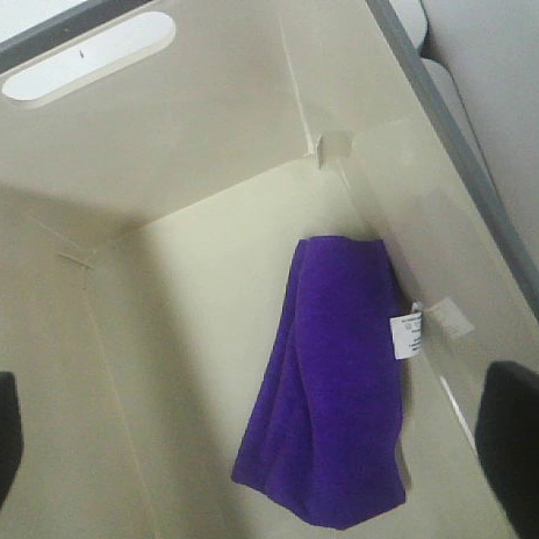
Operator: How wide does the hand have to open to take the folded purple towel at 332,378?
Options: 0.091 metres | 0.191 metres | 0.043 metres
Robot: 0.091 metres
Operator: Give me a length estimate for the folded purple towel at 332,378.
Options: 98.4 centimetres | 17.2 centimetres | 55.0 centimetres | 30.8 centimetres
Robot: 17.2 centimetres
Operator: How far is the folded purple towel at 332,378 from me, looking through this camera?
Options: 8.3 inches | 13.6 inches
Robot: 13.6 inches
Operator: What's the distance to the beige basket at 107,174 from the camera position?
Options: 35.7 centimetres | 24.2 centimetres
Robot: 35.7 centimetres
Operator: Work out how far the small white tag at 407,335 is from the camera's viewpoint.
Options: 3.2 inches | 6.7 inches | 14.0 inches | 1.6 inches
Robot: 14.0 inches
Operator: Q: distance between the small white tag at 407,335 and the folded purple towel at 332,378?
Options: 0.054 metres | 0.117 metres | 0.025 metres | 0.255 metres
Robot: 0.054 metres
